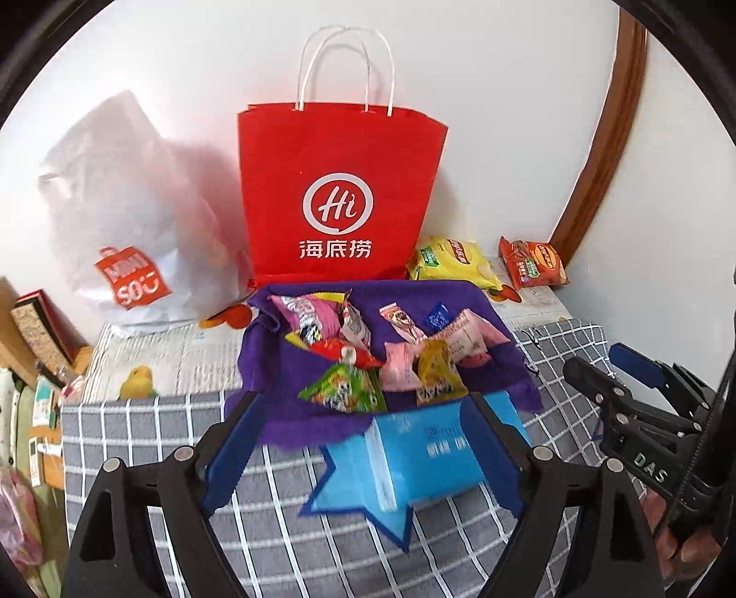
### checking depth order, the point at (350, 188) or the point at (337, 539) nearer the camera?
The closer one is the point at (337, 539).

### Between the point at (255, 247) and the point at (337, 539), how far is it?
Around 345 mm, point to point.

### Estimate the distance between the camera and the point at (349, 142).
Close to 258 mm.

